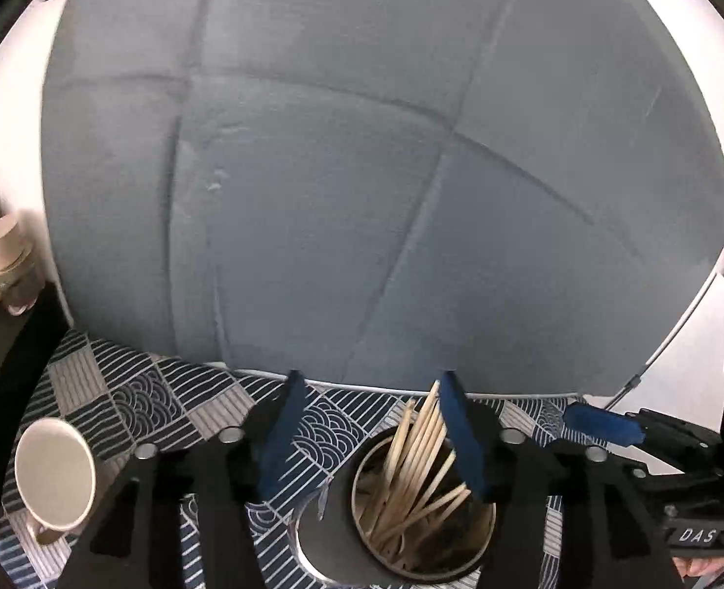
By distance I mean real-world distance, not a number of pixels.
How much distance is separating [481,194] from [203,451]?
0.247m

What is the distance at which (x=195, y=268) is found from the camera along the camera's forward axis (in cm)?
24.4

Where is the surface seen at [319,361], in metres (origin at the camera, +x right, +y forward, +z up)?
(-0.049, 0.338, -0.076)

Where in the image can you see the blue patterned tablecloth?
[141,404]

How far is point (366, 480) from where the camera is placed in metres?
0.158

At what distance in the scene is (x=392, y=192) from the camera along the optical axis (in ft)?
0.718

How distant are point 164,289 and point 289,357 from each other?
0.516 ft

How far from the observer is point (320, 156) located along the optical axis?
0.197m

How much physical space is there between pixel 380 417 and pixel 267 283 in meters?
0.221

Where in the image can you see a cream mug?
[53, 478]

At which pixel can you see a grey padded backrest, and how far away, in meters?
[372,203], 0.224 meters

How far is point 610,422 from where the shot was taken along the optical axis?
0.408ft

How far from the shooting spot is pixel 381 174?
0.687 ft

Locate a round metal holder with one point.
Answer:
[372,537]

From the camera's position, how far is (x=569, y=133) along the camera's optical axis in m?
0.188

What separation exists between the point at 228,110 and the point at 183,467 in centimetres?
21.0

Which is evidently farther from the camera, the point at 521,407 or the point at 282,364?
the point at 521,407

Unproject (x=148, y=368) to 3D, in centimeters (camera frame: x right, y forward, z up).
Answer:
(-25.3, 28.3, -8.5)

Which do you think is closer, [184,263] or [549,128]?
[549,128]

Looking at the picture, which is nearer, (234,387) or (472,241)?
(472,241)

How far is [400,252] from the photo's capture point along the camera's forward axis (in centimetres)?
25.3
